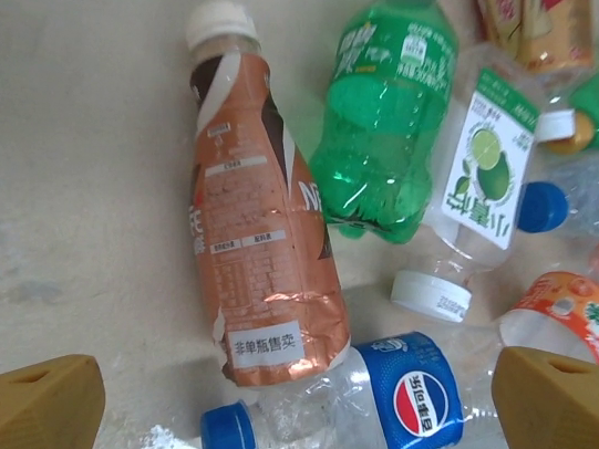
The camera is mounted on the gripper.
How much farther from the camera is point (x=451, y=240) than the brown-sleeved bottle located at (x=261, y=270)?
68 mm
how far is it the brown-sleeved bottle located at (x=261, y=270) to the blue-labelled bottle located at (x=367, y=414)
84 mm
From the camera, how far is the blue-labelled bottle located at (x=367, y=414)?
191 mm
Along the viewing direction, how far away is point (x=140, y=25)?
201 mm
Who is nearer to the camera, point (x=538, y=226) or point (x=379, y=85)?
point (x=379, y=85)
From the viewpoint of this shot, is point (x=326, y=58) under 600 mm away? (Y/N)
Y
